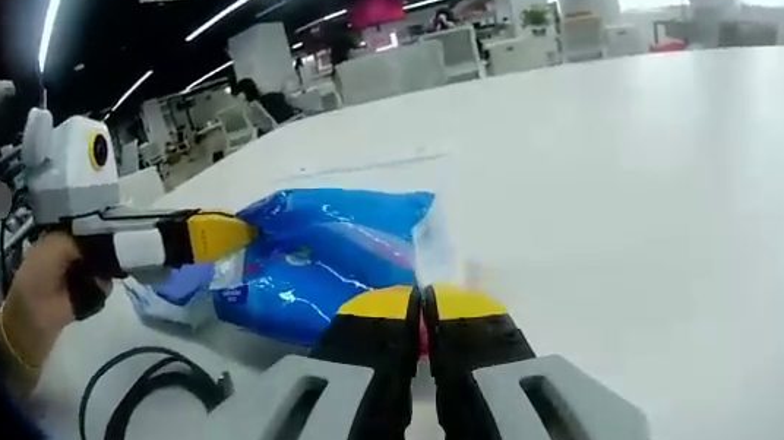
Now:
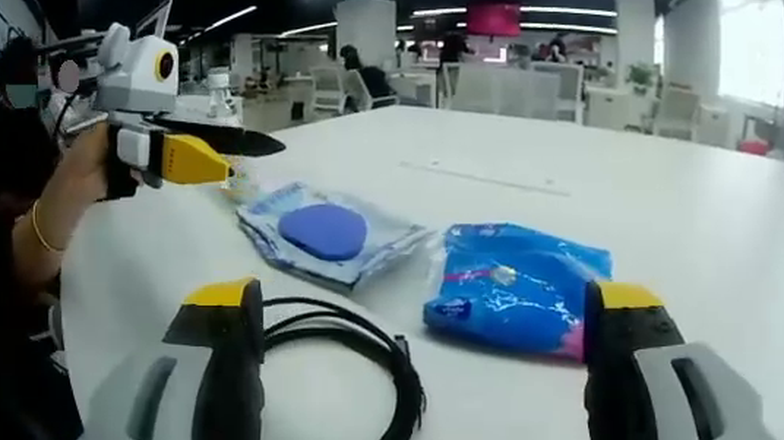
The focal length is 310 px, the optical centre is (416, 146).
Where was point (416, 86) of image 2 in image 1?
[321, 98]
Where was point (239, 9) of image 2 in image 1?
[137, 78]
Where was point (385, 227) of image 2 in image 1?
hidden
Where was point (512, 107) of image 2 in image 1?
[405, 86]
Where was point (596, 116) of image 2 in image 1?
[500, 68]
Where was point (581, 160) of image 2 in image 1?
[469, 113]
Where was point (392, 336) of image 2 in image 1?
[232, 371]
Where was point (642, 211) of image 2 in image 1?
[541, 143]
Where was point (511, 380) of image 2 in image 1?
hidden
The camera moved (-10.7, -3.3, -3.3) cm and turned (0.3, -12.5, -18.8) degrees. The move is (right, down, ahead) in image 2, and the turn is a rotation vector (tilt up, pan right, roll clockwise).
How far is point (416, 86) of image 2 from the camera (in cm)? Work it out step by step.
Match in image 1: (321, 98)
Lens distortion: small
Corrected for the turn = (321, 98) rotated by (-0.3, 12.5, 18.8) degrees = (410, 85)
Disparity in x = 410 - 416 = -6 px, too small to triangulate
Depth by eye ≈ 338.9 cm
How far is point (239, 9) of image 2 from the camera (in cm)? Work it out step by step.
Match in image 1: (137, 78)
Lens distortion: too large to triangulate
Depth by eye ≈ 426.5 cm
